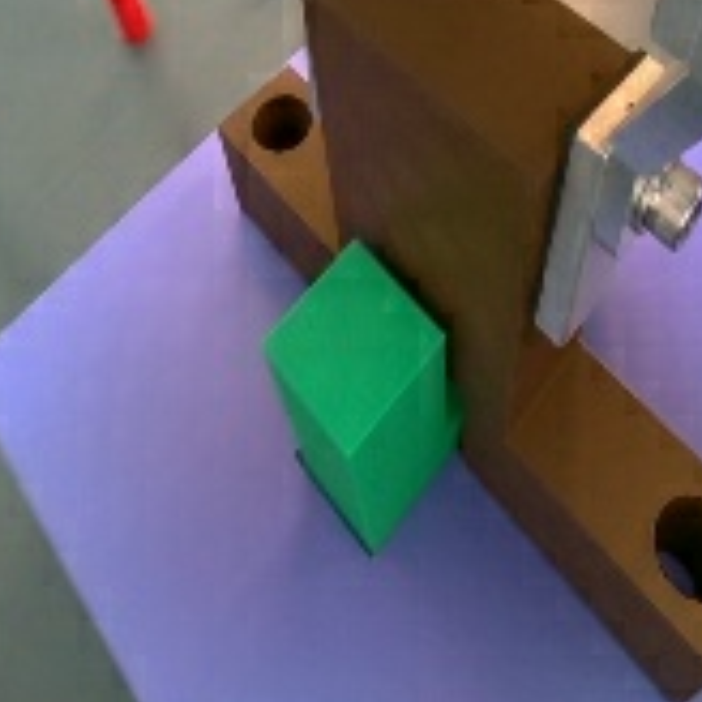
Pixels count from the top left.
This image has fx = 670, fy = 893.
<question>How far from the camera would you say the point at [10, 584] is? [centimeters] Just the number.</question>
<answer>25.9</answer>
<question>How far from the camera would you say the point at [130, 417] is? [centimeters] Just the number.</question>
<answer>21.5</answer>
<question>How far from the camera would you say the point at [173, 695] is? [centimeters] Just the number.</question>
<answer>18.2</answer>
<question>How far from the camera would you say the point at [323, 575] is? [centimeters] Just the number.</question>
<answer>18.8</answer>
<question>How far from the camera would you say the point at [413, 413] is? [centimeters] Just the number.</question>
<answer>15.9</answer>
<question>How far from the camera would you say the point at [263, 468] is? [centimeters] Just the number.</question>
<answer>20.2</answer>
